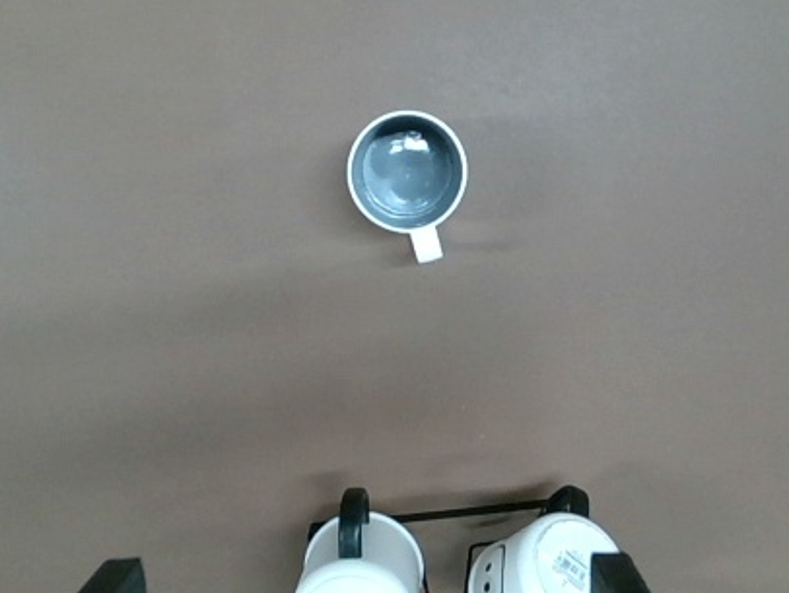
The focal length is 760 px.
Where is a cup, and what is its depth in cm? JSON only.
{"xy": [407, 174], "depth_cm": 57.5}
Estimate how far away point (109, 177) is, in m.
0.61
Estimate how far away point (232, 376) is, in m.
0.64
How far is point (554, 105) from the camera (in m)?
0.59
